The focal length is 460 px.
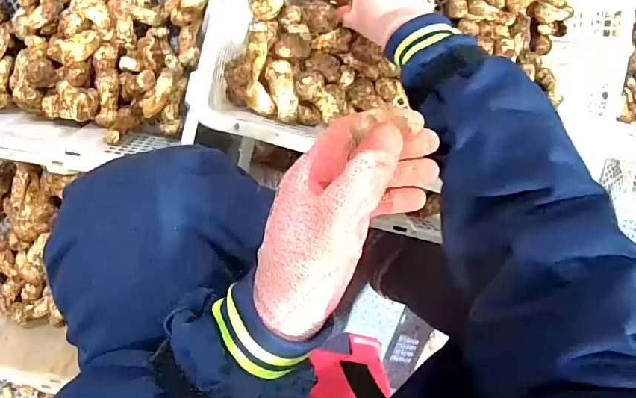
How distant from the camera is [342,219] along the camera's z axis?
22.5cm

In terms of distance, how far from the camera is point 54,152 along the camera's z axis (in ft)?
1.734

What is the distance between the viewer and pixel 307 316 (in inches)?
9.24

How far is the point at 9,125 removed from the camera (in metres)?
0.545

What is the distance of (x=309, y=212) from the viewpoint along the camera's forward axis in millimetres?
232

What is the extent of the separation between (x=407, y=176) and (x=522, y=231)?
0.083 metres

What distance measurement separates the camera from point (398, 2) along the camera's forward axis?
0.415 meters

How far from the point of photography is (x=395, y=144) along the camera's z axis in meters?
0.238

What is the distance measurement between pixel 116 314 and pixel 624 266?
318 millimetres

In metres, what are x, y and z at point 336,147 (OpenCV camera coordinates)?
(0.010, -0.029, 0.255)

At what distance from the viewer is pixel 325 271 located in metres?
0.226

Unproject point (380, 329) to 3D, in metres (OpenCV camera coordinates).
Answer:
(0.122, 0.246, 0.846)

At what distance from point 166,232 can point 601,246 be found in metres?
0.272

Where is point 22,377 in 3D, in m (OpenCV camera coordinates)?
(-0.455, 0.268, 0.563)

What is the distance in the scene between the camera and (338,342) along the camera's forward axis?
81.5 centimetres
